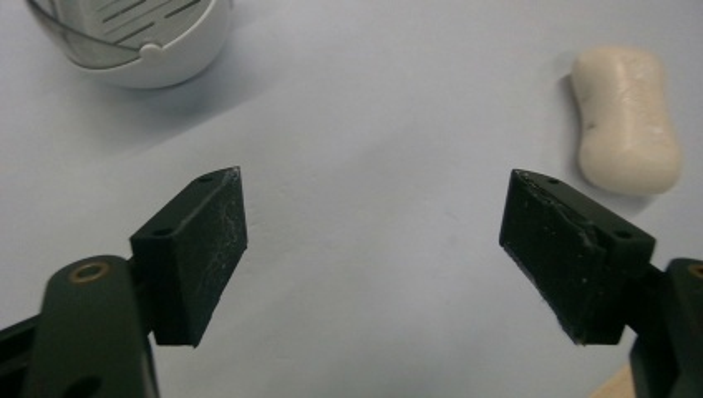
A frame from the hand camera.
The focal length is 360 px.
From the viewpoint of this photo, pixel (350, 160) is 20 cm away.
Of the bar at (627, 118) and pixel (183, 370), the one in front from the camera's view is pixel (183, 370).
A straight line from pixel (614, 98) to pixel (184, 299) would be 23 cm long.
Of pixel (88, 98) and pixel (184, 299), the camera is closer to pixel (184, 299).
